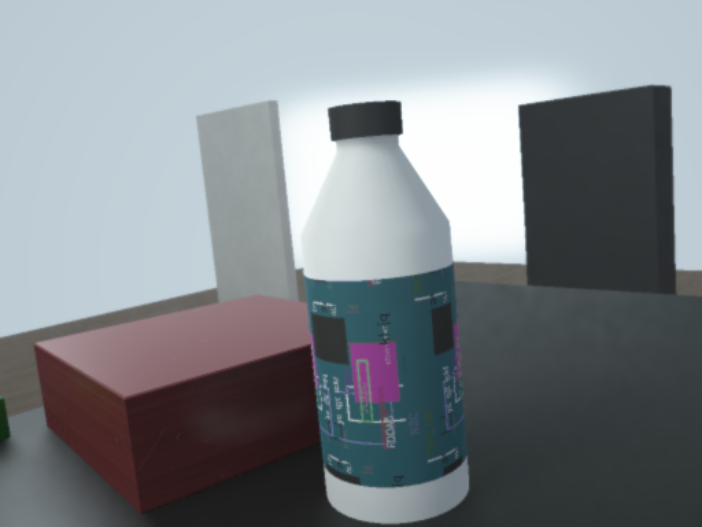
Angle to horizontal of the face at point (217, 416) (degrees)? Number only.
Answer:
90
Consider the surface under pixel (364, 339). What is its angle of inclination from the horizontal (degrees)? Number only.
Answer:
90
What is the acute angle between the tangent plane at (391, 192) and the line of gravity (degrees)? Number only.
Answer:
29
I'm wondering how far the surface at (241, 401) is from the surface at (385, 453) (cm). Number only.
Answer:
8.7
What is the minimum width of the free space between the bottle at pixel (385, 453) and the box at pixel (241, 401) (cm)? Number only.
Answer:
3.3
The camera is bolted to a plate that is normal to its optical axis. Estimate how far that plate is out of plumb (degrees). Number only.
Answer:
8
